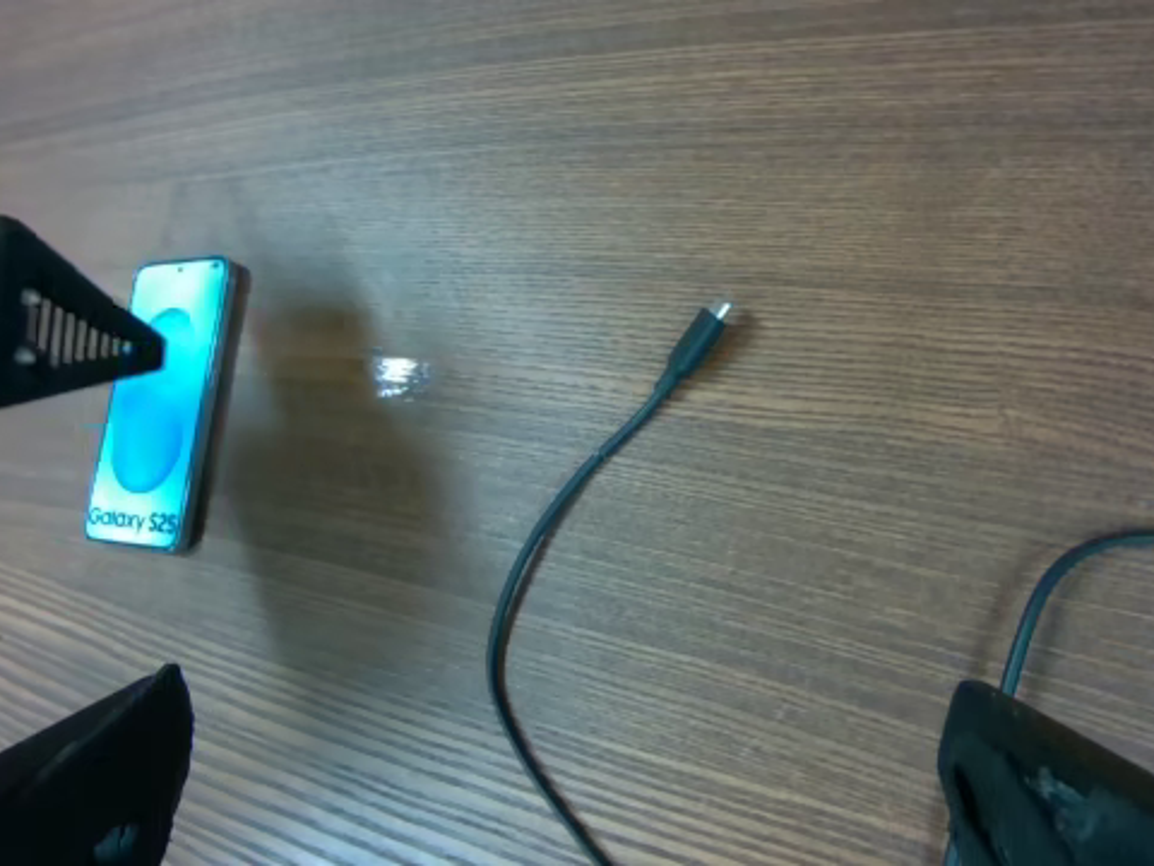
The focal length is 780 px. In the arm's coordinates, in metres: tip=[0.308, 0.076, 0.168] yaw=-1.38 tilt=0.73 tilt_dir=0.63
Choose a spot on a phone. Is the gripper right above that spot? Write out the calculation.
Phone: pixel (167, 405)
Where the gripper would land: (760, 651)
Error right in the picture ≈ -0.276 m
Error up in the picture ≈ 0.107 m
Picture right, in the arm's axes = (cos(yaw), sin(yaw)) = (cos(-1.38), sin(-1.38)) = (0.190, -0.982)
Picture up, in the arm's axes = (-sin(yaw), cos(yaw)) = (0.982, 0.190)
Move = error right × picture right + error up × picture up = -0.276 × (0.190, -0.982) + 0.107 × (0.982, 0.190) = (0.053, 0.291) m
New position = tip + move = (0.308, 0.076) + (0.053, 0.291) = (0.361, 0.367) m
Distance to move = √(0.053² + 0.291²) = 0.296 m
Lined up (within 0.02 m)? 0.296 ≥ 0.02, so no
